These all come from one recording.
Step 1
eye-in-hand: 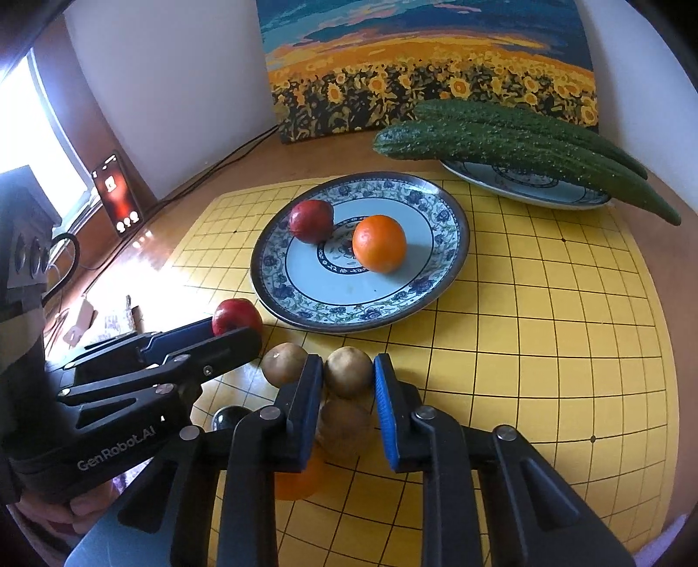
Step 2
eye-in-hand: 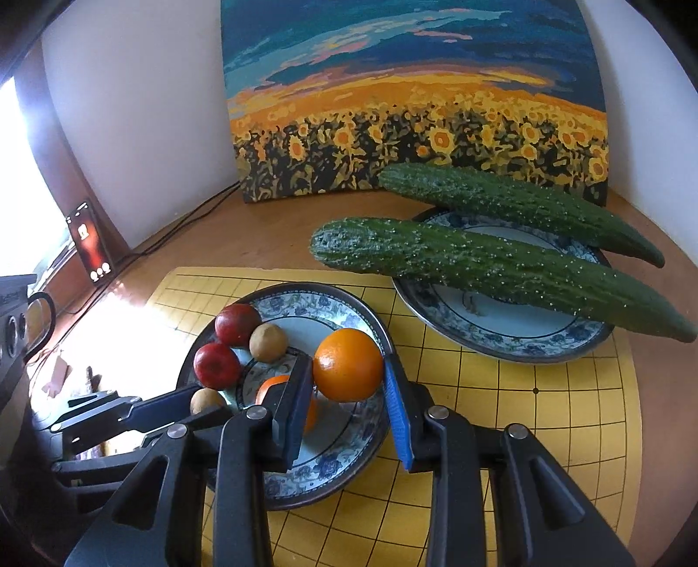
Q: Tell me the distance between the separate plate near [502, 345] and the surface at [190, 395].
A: 0.181 m
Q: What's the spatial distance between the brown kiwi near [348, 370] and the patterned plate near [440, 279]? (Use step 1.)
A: 0.070 m
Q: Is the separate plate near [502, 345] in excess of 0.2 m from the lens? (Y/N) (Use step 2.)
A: N
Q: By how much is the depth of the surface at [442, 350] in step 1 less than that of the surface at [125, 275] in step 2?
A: 0.210 m
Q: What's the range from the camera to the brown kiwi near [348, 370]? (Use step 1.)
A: 0.112 m
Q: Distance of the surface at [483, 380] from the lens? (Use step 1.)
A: 0.113 m
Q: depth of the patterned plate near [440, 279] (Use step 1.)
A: 0.139 m
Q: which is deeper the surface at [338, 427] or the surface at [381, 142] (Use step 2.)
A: the surface at [381, 142]
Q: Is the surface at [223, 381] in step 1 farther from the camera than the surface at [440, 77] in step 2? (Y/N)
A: N
